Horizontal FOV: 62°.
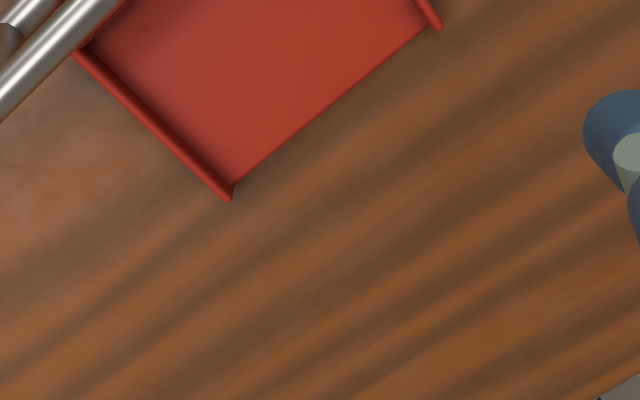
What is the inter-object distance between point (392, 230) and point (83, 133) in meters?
0.208

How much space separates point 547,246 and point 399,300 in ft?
0.373

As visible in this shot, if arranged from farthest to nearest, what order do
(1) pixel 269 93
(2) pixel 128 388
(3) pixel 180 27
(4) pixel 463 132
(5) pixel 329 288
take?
(2) pixel 128 388 → (5) pixel 329 288 → (4) pixel 463 132 → (1) pixel 269 93 → (3) pixel 180 27

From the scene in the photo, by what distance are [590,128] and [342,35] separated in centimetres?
20.8

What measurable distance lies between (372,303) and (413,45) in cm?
18.8

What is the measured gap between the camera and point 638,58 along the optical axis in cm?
33.0

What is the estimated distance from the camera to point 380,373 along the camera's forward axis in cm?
43.0

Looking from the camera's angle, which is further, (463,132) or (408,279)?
(408,279)

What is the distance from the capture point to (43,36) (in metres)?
0.203

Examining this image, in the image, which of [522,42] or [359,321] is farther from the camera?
[359,321]

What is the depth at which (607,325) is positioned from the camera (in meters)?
0.427

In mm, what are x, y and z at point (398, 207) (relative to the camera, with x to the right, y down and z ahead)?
(53, 5, 363)

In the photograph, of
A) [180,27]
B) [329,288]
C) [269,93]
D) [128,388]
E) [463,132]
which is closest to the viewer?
[180,27]

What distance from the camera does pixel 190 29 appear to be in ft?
0.964

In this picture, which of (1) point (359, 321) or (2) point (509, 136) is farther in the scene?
(1) point (359, 321)

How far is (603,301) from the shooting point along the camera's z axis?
415 millimetres

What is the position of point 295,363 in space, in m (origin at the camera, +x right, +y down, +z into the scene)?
(-0.019, 0.128, 0.418)

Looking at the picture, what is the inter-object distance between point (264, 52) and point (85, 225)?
0.541 ft

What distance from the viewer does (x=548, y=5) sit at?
0.312 metres

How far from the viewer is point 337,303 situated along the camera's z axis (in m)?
0.396

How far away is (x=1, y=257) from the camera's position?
1.168 feet

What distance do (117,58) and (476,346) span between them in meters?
0.332

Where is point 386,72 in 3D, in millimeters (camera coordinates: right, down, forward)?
(40, -76, 321)
